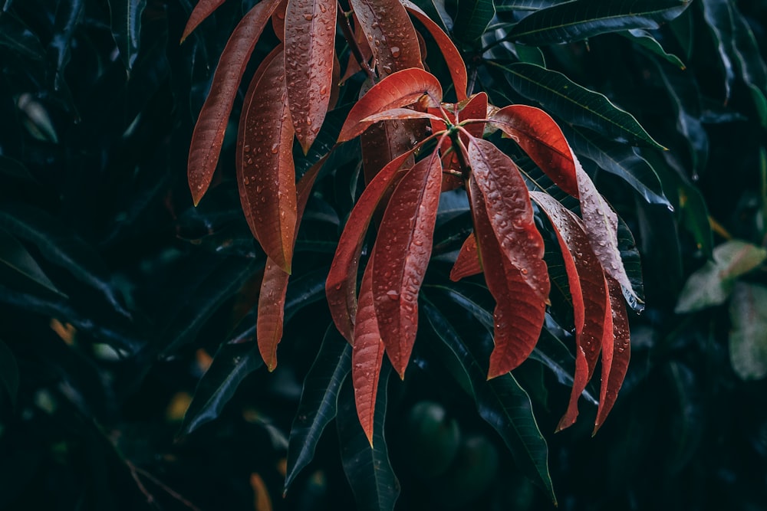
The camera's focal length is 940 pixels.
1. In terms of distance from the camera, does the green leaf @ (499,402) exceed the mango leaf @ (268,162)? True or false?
True.
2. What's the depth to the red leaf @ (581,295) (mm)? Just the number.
561
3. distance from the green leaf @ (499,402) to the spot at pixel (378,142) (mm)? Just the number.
271
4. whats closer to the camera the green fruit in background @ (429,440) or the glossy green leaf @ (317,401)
glossy green leaf
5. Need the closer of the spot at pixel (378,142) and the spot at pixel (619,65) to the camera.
spot at pixel (378,142)
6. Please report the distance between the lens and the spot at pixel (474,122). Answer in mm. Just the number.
617
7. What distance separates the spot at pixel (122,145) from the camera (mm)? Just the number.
949
